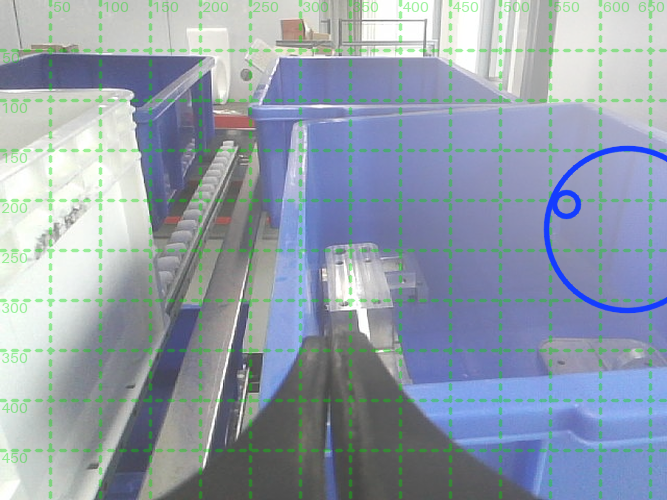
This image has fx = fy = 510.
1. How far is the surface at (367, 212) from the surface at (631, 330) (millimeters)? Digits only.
299
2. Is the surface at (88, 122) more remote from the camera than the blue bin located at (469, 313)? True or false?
False.
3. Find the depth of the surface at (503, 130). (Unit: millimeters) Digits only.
596
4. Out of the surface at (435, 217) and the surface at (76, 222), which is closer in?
surface at (76, 222)
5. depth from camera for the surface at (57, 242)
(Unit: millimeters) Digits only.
297
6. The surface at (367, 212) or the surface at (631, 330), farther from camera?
surface at (367, 212)
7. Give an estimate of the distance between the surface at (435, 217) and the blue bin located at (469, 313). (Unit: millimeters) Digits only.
165
